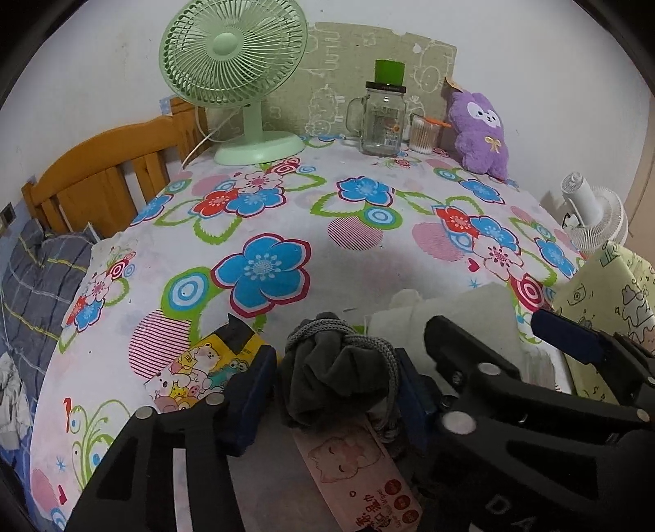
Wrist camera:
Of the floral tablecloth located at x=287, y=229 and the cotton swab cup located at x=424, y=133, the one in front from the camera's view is the floral tablecloth.
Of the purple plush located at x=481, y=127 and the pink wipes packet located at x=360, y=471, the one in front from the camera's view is the pink wipes packet.
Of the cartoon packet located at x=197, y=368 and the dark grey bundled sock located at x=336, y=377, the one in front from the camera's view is the dark grey bundled sock.
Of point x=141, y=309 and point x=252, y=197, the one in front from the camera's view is point x=141, y=309.
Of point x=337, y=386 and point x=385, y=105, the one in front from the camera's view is point x=337, y=386.
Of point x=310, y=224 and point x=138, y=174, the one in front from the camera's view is point x=310, y=224.
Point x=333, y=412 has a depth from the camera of 9.7 cm.
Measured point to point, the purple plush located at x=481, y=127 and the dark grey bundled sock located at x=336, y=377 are 54.6 cm apart.
